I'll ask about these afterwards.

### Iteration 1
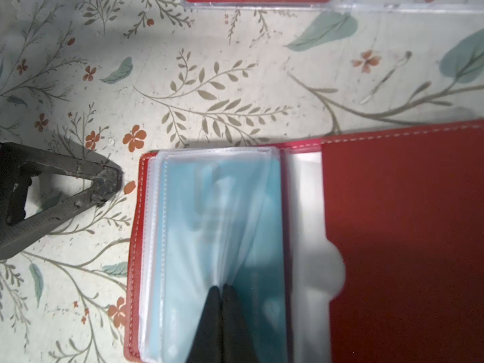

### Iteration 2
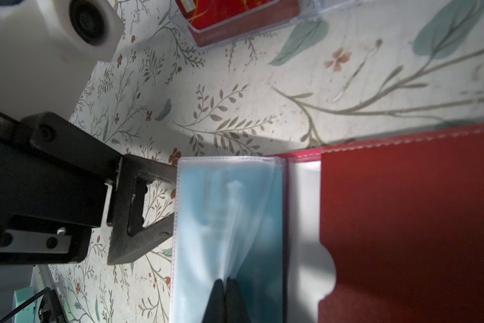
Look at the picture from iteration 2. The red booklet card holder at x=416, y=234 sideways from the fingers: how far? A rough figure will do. It's 68 millimetres to the right.
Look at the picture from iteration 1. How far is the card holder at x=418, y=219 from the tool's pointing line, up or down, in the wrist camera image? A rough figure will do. Should be 34 millimetres up.
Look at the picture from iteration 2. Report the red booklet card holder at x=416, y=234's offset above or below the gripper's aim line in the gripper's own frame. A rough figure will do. Shift 39 millimetres up to line up.
